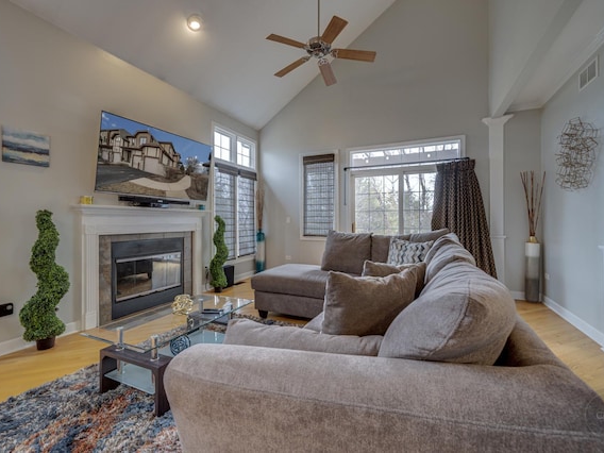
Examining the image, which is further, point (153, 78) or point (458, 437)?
point (153, 78)

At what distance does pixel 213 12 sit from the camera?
336cm

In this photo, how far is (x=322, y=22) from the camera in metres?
4.16

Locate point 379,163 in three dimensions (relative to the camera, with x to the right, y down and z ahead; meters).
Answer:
(1.30, -1.06, 4.80)

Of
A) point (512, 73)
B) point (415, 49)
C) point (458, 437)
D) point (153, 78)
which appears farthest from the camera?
point (415, 49)

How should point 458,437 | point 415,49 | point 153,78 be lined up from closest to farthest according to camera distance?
1. point 458,437
2. point 153,78
3. point 415,49

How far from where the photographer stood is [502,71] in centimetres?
332

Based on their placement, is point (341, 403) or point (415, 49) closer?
point (341, 403)

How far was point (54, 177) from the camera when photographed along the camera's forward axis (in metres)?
2.81

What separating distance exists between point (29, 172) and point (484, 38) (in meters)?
5.71

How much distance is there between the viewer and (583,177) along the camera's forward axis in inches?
112

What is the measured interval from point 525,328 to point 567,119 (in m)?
3.41

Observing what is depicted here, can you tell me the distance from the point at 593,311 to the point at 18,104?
18.3 feet

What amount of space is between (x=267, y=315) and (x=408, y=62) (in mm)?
4343

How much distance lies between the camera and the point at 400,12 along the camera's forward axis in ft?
14.8

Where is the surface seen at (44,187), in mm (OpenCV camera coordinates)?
(-2401, -362, 2727)

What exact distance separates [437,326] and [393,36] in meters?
5.19

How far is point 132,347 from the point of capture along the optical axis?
1817 mm

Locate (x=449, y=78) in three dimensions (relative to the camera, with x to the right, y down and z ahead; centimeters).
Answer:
(222, -223, 428)

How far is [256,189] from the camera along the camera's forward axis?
570 cm

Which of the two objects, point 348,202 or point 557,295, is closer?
point 557,295

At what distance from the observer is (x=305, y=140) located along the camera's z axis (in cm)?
535

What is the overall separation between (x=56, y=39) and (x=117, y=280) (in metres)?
2.45
